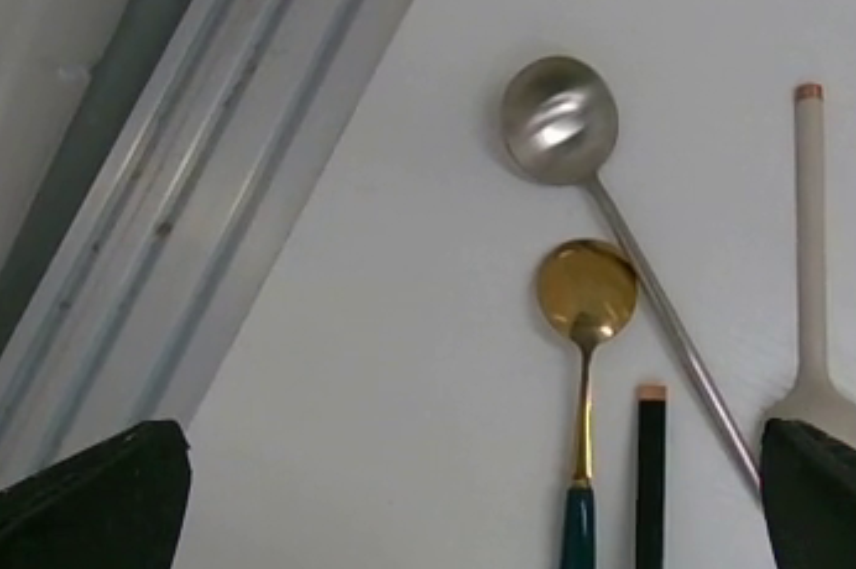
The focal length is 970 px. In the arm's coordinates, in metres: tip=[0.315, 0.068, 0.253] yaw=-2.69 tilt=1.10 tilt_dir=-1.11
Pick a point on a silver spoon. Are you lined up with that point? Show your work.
Silver spoon: pixel (560, 112)
Where the gripper would land if lowered straight down: (494, 501)
Offset right in the image ≈ 0.027 m
Offset up in the image ≈ 0.151 m
Image right, in the arm's axes = (cos(yaw), sin(yaw)) = (cos(-2.69), sin(-2.69)) = (-0.900, -0.436)
Image up, in the arm's axes = (-sin(yaw), cos(yaw)) = (0.436, -0.900)
Move = offset right × image right + offset up × image up = 0.027 × (-0.900, -0.436) + 0.151 × (0.436, -0.900) = (0.042, -0.148) m
Goal = tip + move = (0.315, 0.068) + (0.042, -0.148) = (0.357, -0.080) m
Distance to move = √(0.042² + (-0.148)²) = 0.154 m
Lined up (within 0.02 m)? 0.154 ≥ 0.02, so no
